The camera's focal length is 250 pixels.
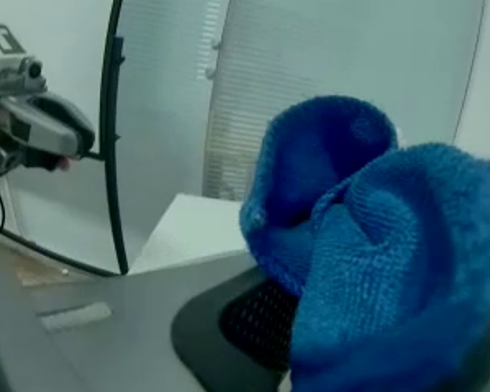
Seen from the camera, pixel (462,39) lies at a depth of 59.9 cm.
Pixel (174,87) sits 90.2 cm from the camera.
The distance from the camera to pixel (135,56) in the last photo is 87.5 cm.
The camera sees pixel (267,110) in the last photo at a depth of 88.7 cm.
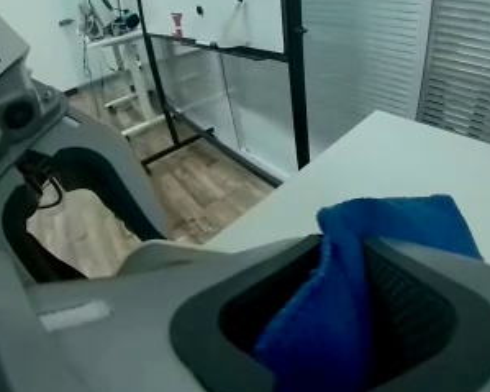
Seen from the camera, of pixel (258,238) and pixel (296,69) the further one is pixel (296,69).
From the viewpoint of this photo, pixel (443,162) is 25.3 cm away.
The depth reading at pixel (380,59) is 56.8 cm.
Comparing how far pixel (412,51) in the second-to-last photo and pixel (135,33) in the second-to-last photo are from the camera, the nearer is pixel (412,51) in the second-to-last photo.
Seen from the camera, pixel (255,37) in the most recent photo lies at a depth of 54.3 cm.
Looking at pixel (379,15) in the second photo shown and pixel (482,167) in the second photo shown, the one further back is pixel (379,15) in the second photo shown.
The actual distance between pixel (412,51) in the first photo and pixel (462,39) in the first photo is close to 27.2 cm.
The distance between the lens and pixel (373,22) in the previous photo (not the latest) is 66.1 cm.
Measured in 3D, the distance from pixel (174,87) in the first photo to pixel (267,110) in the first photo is 35.7 cm.
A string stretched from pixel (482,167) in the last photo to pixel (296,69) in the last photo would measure 43.7 cm.
